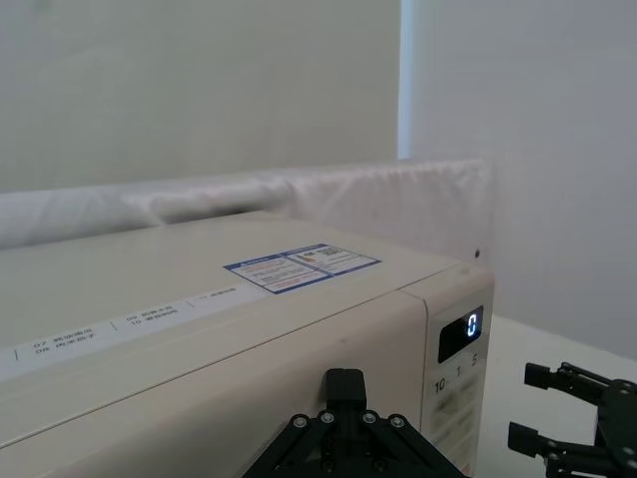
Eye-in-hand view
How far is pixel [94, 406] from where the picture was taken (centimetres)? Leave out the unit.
15
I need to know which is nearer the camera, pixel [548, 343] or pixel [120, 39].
pixel [120, 39]
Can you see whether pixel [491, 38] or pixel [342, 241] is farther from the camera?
pixel [491, 38]
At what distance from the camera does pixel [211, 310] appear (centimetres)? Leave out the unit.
20
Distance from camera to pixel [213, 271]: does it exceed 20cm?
yes
